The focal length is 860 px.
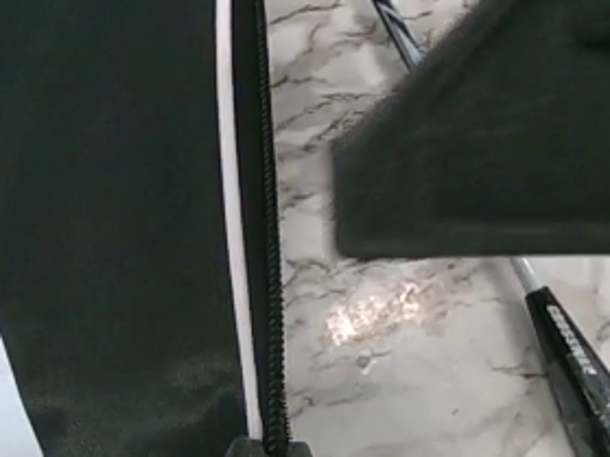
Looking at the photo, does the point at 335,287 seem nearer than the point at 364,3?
Yes

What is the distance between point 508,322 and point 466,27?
232 mm

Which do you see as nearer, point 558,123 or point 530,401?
point 558,123

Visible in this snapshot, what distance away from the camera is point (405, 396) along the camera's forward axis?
29.4 centimetres

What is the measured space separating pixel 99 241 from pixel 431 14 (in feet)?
0.581

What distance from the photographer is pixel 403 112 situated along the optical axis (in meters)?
0.102

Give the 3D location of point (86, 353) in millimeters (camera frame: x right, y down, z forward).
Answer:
(-60, 34, 234)

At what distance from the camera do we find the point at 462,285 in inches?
12.42

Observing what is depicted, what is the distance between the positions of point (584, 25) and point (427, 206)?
2.5 centimetres

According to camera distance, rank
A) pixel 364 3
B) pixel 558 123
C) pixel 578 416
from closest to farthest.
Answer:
pixel 558 123
pixel 578 416
pixel 364 3

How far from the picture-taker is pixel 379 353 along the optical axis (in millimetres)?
297

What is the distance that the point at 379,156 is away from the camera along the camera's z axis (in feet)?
0.337

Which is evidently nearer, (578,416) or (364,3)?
(578,416)

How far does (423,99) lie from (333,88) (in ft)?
0.747

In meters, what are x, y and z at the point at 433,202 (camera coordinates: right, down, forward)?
(0.015, -0.003, 0.101)

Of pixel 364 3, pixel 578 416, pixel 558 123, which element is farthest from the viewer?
pixel 364 3

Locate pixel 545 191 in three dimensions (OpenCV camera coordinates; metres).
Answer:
(0.027, -0.004, 0.097)

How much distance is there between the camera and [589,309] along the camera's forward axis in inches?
12.96

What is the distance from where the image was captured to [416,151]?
0.101 m

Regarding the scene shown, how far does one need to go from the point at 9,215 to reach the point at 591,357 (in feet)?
0.652

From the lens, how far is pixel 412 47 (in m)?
0.333

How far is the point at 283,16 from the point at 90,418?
0.170m

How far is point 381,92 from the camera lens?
0.331 meters
